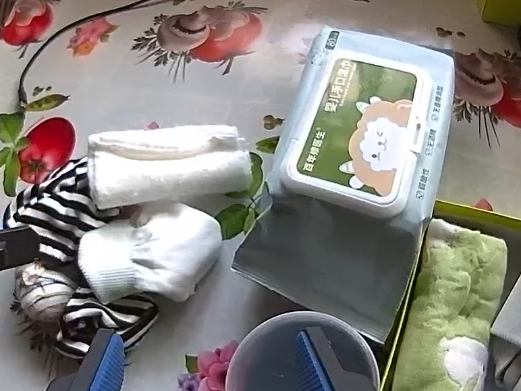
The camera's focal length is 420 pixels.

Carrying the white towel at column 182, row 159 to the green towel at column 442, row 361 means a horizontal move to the right in the frame.
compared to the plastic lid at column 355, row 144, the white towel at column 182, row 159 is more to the left in this shot.
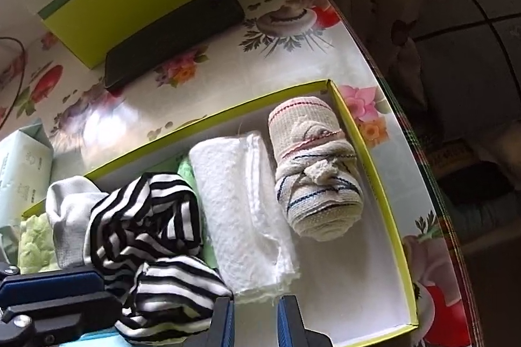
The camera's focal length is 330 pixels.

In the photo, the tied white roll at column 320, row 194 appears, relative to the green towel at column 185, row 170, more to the right.
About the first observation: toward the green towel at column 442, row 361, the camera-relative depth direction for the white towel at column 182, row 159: closer
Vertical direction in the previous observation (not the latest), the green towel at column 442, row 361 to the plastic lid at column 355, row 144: up.
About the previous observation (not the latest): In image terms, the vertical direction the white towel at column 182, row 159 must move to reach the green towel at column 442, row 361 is down.
